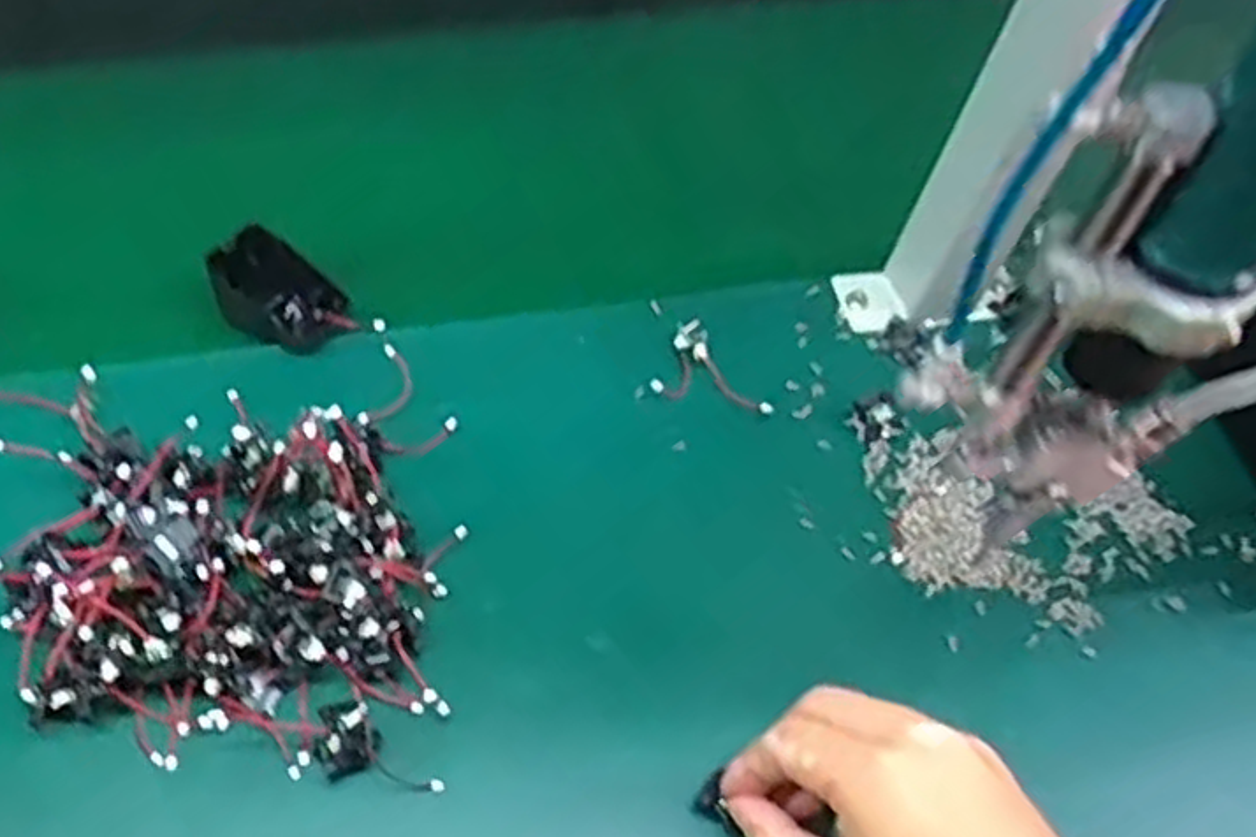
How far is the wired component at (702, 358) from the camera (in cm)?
57.9
